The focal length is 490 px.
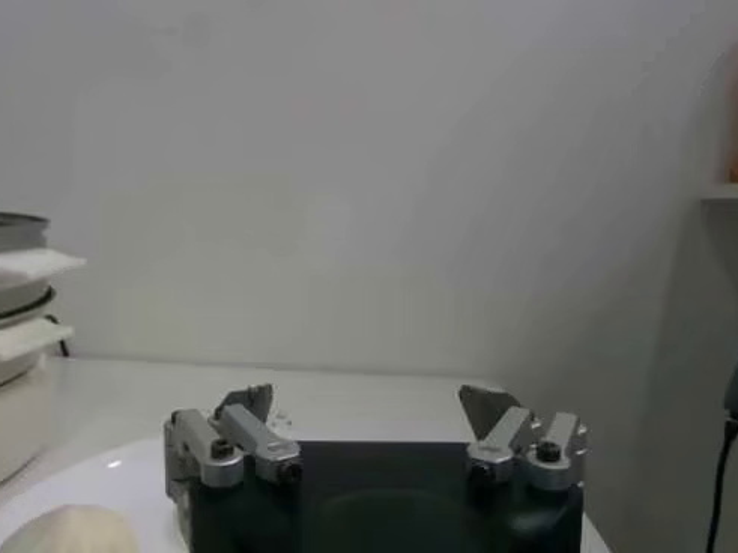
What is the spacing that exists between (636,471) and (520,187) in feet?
1.464

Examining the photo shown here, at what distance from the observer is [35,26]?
2.086ft

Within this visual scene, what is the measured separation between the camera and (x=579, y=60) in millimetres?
633

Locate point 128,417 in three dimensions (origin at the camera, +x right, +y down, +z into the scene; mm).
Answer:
(-272, 159, 539)

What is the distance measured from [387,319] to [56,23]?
598 mm

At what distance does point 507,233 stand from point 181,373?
19.07 inches

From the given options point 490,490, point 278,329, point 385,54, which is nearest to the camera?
point 490,490

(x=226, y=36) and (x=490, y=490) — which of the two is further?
(x=226, y=36)

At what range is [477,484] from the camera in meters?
0.148

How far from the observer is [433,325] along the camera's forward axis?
0.686 metres

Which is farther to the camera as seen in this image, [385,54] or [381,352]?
[381,352]

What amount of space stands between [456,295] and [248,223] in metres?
0.299

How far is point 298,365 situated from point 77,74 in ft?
1.646

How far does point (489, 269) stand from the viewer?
0.669 m

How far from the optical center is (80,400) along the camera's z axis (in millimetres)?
583

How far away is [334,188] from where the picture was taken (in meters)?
0.655

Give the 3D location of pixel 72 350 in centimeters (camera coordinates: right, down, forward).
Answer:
(-43.9, 11.0, 70.3)

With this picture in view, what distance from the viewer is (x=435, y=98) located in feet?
2.085

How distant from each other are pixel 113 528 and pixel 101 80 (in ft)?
2.006

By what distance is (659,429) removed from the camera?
714 mm

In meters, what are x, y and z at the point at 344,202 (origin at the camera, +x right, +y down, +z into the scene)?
(-0.033, -0.099, 0.657)

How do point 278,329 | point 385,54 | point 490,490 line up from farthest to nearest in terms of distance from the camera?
1. point 278,329
2. point 385,54
3. point 490,490

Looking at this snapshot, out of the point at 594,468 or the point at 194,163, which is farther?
the point at 594,468
